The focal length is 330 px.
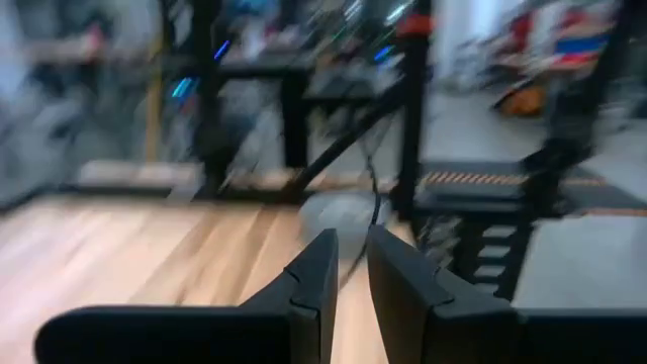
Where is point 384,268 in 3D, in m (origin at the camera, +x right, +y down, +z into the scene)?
(0.015, 0.022, 0.086)

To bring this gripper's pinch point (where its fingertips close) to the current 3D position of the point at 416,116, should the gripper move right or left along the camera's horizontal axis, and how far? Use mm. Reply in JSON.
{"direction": "right", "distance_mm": 137}

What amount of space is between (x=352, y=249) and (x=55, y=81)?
3.816m

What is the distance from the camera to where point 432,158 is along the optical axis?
2960mm

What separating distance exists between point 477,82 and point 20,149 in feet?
18.825

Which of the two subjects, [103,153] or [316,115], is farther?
[103,153]

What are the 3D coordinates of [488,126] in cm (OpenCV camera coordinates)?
(198.0, -70.8, 396.8)

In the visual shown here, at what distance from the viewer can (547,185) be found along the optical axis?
1.872ft

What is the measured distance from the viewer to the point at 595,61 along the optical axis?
50.3 centimetres

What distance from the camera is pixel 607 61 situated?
1.617 feet

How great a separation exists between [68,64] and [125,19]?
2.691ft

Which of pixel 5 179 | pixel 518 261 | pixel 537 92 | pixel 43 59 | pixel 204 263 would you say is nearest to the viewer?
pixel 204 263

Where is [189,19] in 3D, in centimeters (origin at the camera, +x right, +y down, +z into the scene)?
(-21.0, -25.4, 49.8)

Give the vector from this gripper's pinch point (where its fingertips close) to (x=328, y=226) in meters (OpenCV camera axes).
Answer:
(-0.007, 0.043, 0.373)

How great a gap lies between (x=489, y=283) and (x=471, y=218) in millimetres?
149

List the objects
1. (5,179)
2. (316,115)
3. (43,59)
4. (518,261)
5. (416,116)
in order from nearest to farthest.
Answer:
(416,116) < (518,261) < (316,115) < (5,179) < (43,59)

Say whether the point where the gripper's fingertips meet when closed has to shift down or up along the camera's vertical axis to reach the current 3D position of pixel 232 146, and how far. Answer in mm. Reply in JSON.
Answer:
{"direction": "up", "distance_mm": 91}

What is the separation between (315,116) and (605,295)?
153.6 cm

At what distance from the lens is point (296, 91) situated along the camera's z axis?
973mm

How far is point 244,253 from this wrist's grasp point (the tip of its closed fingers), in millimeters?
425

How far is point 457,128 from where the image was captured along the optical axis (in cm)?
386.5

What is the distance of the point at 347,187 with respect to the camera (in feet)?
2.277

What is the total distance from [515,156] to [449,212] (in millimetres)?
2864

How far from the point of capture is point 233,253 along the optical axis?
1.650 feet

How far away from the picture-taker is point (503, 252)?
1.996 ft

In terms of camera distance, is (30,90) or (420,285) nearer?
(420,285)
